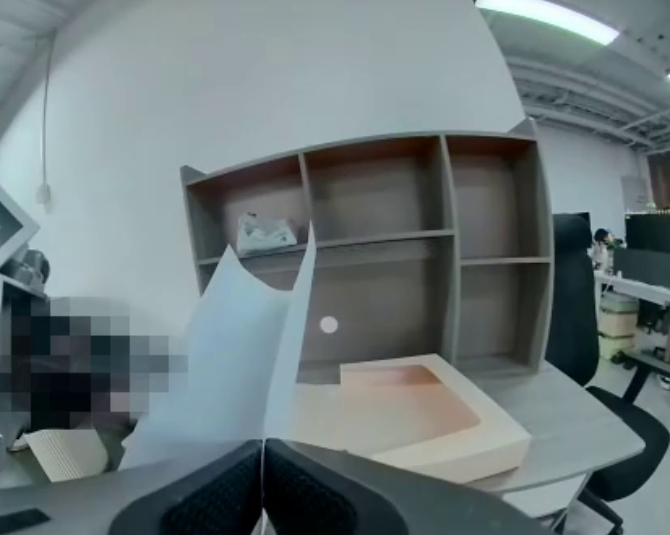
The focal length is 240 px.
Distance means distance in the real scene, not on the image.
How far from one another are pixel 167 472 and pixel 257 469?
41mm

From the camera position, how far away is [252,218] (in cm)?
55.9

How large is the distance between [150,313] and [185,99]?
2.577ft

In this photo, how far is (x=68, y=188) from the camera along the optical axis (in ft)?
2.307

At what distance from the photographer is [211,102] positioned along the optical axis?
671 mm

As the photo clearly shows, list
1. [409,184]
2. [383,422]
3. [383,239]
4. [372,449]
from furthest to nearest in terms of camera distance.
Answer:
[409,184] → [383,239] → [383,422] → [372,449]

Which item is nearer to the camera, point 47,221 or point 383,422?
point 383,422

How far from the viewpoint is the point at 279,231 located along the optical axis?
554mm

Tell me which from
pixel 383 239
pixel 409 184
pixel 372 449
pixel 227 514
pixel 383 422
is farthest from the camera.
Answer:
pixel 409 184

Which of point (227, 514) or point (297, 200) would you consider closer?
point (227, 514)

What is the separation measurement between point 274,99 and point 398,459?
87.3cm

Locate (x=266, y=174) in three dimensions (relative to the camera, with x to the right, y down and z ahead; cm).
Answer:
(-16.7, -24.9, 62.5)

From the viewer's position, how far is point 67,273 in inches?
28.90

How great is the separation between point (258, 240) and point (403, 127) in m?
0.496

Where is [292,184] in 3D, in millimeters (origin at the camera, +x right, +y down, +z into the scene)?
(-108, -234, 678)

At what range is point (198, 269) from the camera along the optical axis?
0.571m

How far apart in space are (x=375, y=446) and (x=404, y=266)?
0.452 m

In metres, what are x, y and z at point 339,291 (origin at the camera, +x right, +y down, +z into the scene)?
(0.014, 0.064, 0.689)

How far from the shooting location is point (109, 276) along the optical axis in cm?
72.7

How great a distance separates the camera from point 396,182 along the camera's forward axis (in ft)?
2.189

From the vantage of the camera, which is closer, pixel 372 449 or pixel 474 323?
pixel 372 449

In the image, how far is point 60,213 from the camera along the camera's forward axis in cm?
71.2

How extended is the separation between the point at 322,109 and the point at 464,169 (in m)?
0.407
